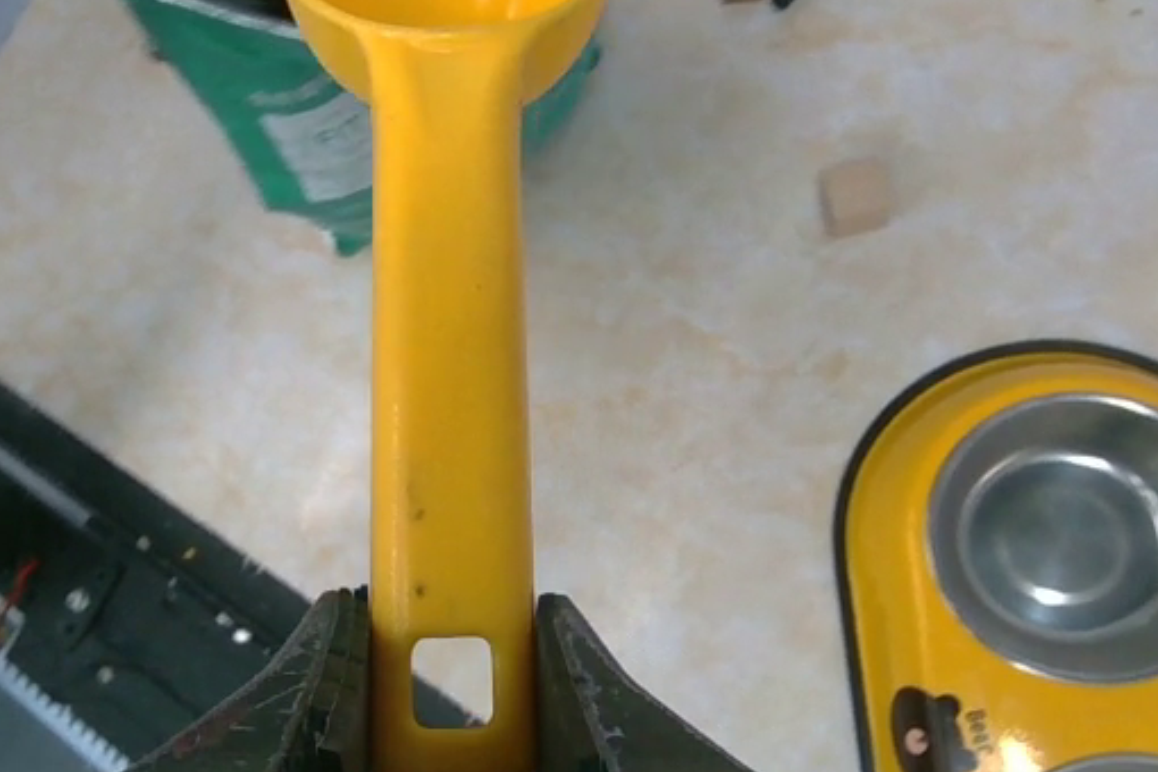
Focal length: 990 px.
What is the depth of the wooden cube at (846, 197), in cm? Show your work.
Physical size ≈ 3.8 cm
Edges: (820, 203), (891, 189)
Size in pixels = √((891 - 820)² + (203 - 189)²) = 72 px
Distance = focal length × physical size / size in pixels = 990 × 3.8 / 72 = 52.2 cm
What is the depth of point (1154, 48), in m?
0.533
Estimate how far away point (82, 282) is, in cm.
71.1
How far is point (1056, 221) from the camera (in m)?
0.532
